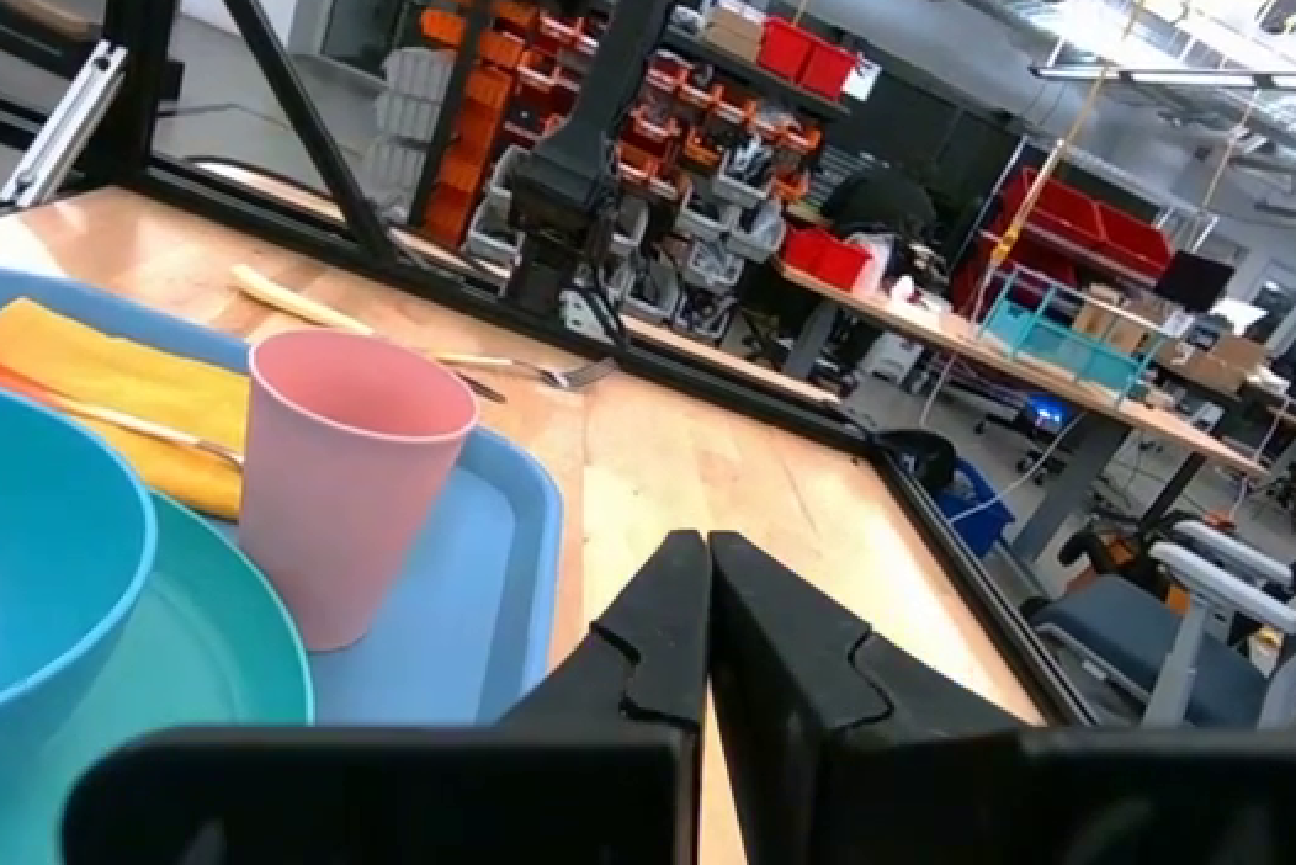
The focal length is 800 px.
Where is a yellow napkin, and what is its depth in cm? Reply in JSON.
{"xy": [107, 370], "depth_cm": 40.6}
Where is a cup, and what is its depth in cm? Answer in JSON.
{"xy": [314, 430], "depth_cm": 24.9}
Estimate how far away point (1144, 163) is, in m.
4.380
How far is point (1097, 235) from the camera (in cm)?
362.0
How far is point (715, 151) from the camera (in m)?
2.104
